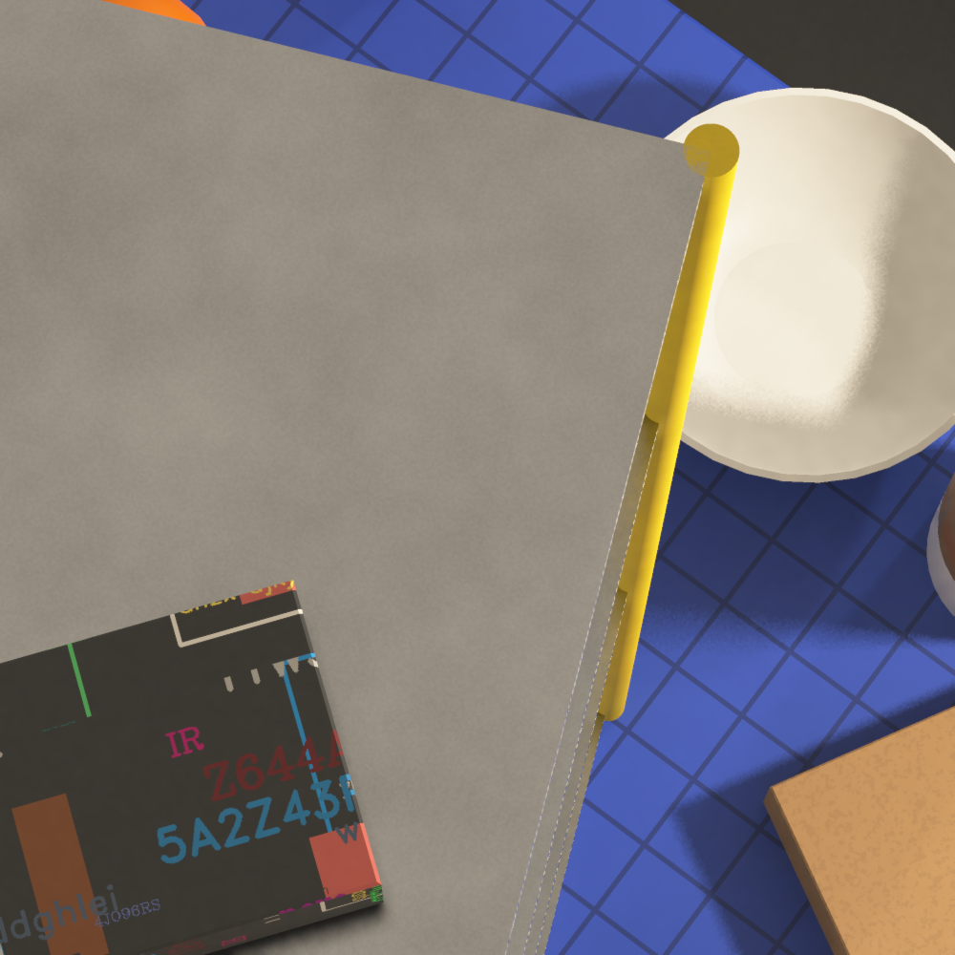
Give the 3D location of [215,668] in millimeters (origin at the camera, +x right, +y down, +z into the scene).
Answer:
(-58, 42, 895)

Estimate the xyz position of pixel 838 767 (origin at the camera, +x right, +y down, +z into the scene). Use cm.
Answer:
(14.1, 11.3, 158.0)

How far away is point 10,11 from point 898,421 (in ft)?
2.392

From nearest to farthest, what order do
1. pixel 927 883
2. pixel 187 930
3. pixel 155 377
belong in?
pixel 187 930 → pixel 155 377 → pixel 927 883

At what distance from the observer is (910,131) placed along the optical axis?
5.339ft

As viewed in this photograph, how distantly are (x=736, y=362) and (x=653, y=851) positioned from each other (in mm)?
204

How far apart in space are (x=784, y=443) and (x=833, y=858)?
0.569 ft

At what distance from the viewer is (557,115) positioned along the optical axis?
957mm

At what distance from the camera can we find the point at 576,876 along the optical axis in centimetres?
160.6

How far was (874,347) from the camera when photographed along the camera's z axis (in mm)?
1656

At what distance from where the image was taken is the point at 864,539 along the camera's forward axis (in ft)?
5.382

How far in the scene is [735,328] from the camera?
165.8 centimetres

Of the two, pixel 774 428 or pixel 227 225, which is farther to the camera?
pixel 774 428

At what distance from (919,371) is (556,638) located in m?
0.739

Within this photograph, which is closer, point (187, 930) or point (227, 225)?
point (187, 930)

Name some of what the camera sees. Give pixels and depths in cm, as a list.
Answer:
- bowl [827,290]: 166.2 cm

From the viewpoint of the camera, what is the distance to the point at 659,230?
950 millimetres

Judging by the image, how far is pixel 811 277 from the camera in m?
1.663
